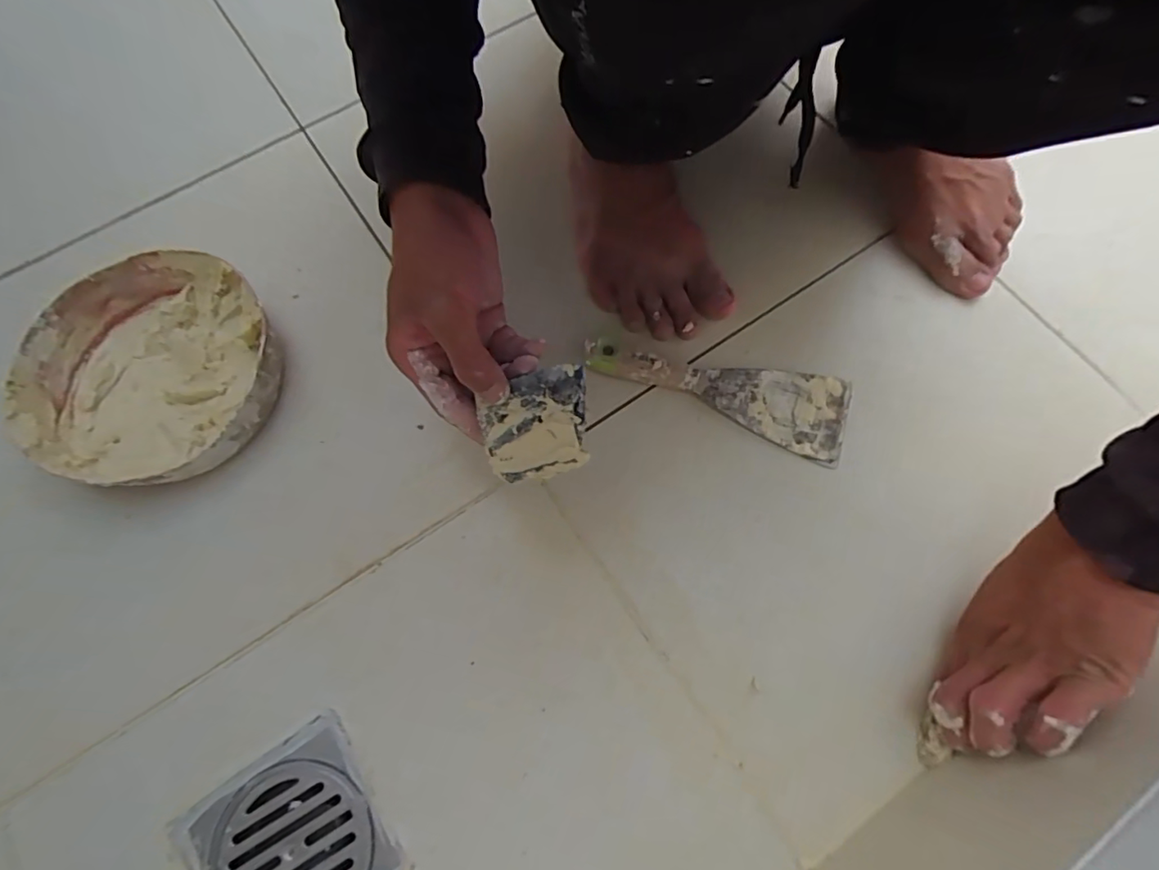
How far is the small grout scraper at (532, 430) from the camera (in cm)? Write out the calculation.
Edges: (539, 367), (539, 479)
Actual size parallel to the image plane: about 6.5 cm
Apparent size = 479 - 367 = 112 px
Focal length: about 580 px
Distance from the camera = focal length * actual size / apparent size = 580 * 6.5 / 112 = 33.7 cm
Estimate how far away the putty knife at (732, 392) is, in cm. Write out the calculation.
Edges: (588, 341), (845, 426)
Actual size parallel to the image plane: about 20.4 cm
Apparent size = sqrt((845 - 588)^2 + (426 - 341)^2) = 271 px
Distance from the camera = focal length * actual size / apparent size = 580 * 20.4 / 271 = 43.7 cm
